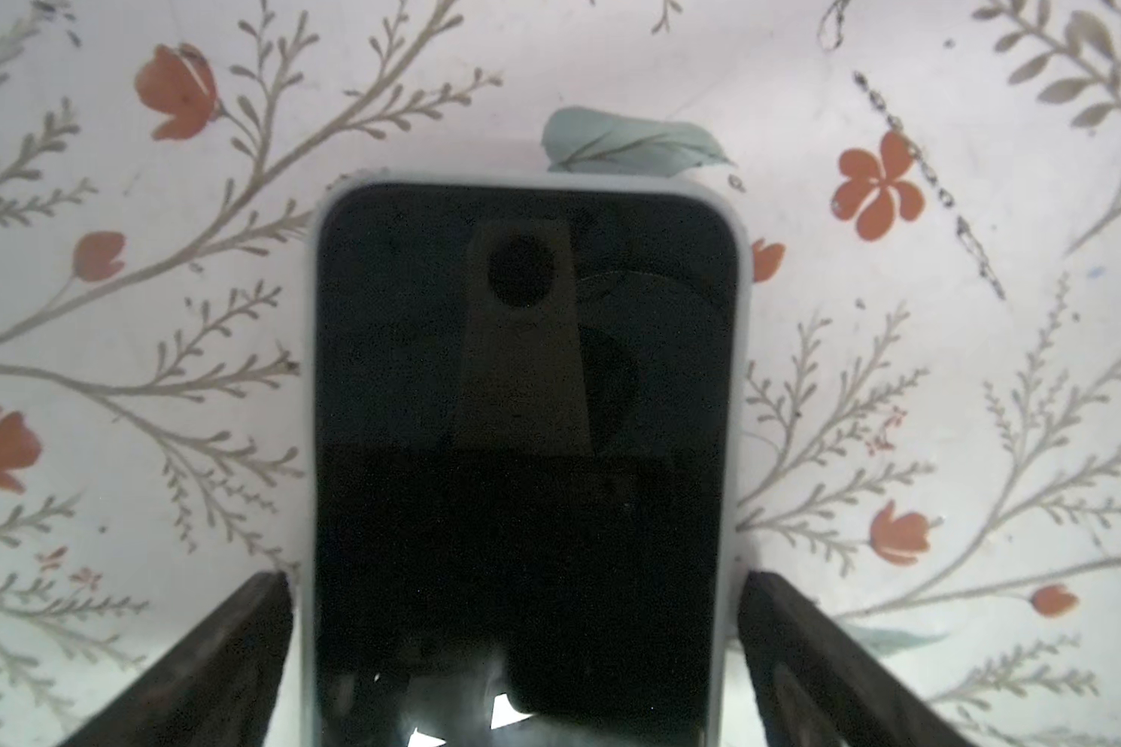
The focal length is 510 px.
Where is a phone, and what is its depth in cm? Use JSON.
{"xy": [448, 590], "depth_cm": 8.5}
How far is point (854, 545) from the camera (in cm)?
8.8
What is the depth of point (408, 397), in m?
0.083
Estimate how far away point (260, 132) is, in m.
0.086
